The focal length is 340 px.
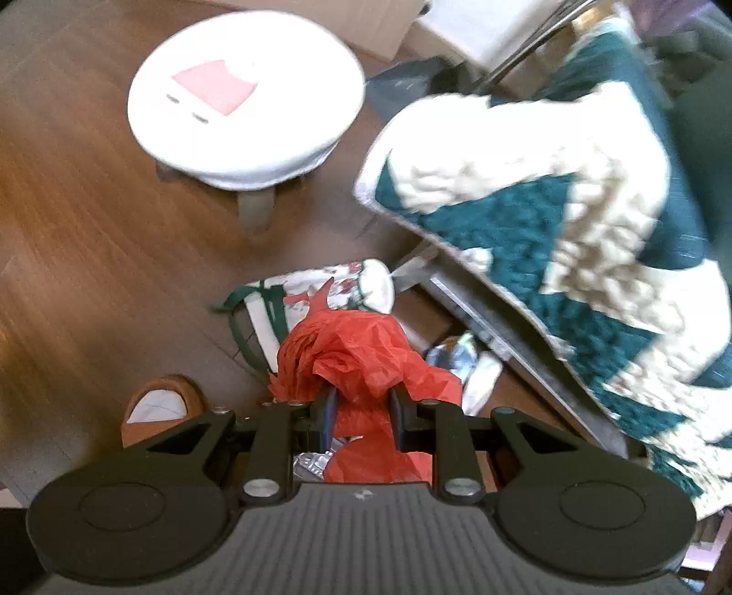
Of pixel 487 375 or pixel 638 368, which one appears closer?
pixel 638 368

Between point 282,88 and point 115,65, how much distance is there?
0.47 meters

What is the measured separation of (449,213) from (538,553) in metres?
0.21

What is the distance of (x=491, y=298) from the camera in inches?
15.63

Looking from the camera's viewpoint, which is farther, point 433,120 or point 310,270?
point 310,270

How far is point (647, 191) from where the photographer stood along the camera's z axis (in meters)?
0.13

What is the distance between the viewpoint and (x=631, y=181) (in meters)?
0.14

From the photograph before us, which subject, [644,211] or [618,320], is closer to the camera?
[644,211]

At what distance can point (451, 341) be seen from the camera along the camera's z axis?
0.47 m

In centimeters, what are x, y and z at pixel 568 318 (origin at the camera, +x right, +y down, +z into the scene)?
(18.4, 1.2, 26.7)

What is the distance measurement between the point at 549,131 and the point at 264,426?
0.18m

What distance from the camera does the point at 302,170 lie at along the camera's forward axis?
34.6 centimetres

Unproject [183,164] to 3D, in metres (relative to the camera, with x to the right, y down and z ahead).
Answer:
(-0.165, -0.129, 0.268)

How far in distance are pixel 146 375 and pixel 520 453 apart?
1.457 feet

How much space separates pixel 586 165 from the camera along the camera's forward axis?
5.83 inches

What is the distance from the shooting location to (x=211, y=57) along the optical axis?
0.938 feet

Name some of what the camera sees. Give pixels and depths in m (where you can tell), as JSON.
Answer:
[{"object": "wood floor", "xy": [68, 238]}, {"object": "printed gift bag", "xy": [347, 287], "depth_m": 0.449}, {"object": "red bag", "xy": [361, 361], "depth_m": 0.128}, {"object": "stool", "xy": [244, 98], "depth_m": 0.290}]

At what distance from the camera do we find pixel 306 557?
4.2 cm
